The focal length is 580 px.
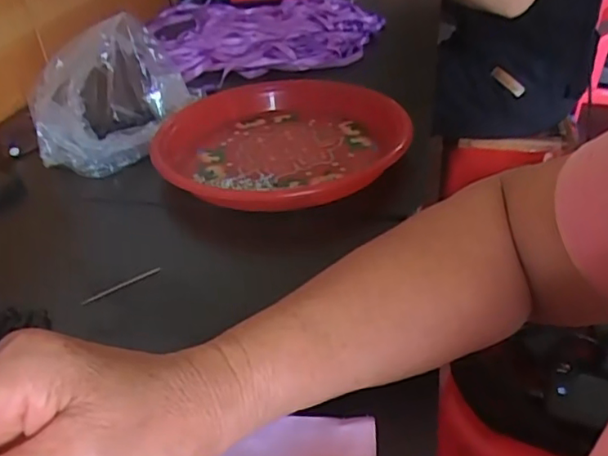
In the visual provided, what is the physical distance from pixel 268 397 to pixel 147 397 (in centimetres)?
5.9

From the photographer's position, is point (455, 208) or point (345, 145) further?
point (345, 145)

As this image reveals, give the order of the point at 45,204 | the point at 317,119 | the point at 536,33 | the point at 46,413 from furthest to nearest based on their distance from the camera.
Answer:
the point at 536,33 → the point at 317,119 → the point at 45,204 → the point at 46,413

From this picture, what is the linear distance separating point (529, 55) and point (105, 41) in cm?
79.8

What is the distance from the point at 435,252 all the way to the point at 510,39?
864 millimetres

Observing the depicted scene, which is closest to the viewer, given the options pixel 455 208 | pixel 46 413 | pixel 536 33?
pixel 46 413

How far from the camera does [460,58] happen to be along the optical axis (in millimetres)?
1056

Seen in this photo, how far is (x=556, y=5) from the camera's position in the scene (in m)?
1.015

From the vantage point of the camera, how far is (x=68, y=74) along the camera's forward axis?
531mm

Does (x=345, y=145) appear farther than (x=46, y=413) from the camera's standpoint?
Yes

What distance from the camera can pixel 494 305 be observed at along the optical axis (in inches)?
12.59

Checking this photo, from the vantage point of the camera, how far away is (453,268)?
1.012ft

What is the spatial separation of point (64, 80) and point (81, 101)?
0.023 meters

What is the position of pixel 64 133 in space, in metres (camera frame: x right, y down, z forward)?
(-0.210, -0.083, 0.507)

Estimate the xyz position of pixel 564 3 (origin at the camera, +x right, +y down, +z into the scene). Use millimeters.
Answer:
(459, -396, 1021)

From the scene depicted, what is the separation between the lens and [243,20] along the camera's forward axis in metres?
0.828

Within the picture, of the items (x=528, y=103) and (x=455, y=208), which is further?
(x=528, y=103)

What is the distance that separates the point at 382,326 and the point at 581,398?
1.435 ft

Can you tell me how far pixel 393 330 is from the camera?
28.8 centimetres

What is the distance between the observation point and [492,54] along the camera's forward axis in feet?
3.500

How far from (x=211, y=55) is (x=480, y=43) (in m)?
0.556

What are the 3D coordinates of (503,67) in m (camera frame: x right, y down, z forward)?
(0.373, -0.300, 1.080)

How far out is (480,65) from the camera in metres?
1.062
